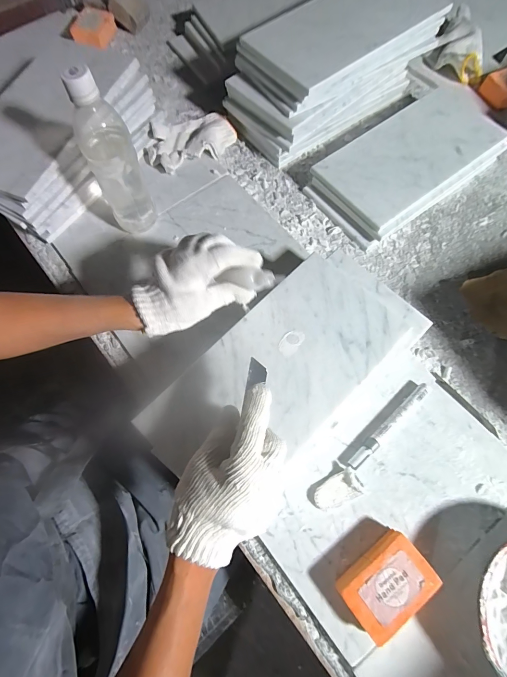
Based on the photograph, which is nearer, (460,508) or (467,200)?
(460,508)

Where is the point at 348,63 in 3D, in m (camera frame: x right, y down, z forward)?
(0.134, -0.394, 0.495)

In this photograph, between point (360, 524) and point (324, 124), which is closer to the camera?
point (360, 524)

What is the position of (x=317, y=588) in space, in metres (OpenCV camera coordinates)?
(0.070, 0.279, 0.345)

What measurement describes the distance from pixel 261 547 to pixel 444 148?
2.161 ft

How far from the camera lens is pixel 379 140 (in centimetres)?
56.3

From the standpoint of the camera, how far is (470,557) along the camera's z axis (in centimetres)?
36.6

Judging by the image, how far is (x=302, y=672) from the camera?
95.5 centimetres

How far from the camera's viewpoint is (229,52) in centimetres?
62.1

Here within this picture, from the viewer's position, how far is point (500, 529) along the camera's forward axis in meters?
0.38

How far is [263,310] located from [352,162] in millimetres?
324

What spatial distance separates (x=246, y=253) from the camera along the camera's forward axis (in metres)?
0.34

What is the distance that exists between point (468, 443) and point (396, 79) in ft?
2.12

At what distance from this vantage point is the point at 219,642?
980 mm

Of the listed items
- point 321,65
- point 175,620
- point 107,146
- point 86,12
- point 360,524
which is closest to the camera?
point 175,620

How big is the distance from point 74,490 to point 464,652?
0.45 meters

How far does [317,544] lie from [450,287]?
411mm

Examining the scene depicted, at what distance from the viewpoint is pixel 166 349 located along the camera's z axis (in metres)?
0.44

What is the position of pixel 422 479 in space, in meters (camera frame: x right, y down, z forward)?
(0.204, 0.173, 0.393)

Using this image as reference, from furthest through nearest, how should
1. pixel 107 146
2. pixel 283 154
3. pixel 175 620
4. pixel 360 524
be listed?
pixel 283 154 > pixel 107 146 > pixel 360 524 > pixel 175 620

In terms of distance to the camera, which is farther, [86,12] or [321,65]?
[86,12]

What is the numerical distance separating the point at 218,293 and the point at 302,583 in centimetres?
33.8

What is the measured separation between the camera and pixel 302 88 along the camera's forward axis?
1.552 feet
